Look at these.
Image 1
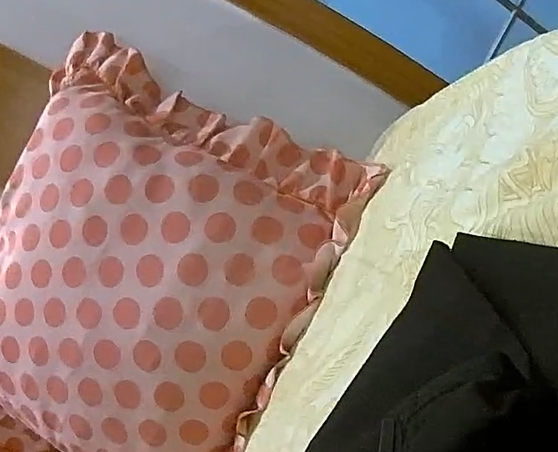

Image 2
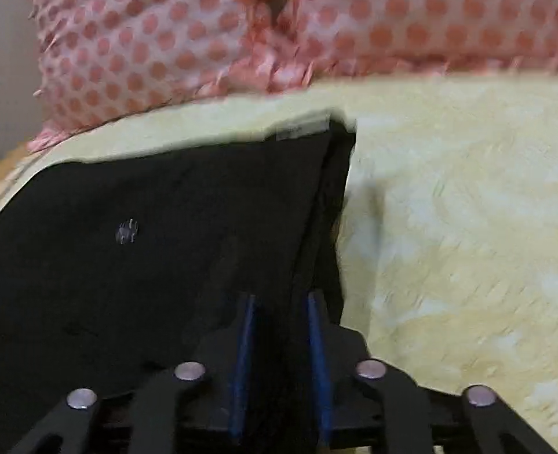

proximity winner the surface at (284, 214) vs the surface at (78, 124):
The surface at (284, 214).
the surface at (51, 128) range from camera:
59.6 cm.
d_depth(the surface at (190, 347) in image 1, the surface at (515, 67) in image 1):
15.9 cm.
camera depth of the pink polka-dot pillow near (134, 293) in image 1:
46.6 cm.
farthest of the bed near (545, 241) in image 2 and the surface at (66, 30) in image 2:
The surface at (66, 30) in image 2.
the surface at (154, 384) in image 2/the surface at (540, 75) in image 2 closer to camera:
The surface at (154, 384) in image 2.
